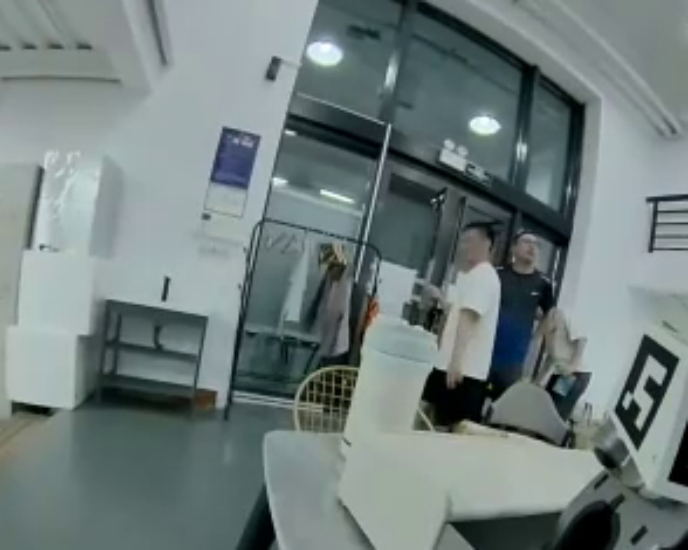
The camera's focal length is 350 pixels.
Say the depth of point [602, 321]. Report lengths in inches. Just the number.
150.7
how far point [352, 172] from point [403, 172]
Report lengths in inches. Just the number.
19.3
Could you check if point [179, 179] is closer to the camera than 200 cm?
no
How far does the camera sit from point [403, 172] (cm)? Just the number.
335.2
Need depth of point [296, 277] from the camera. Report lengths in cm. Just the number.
258.4
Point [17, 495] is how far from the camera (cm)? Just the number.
85.4
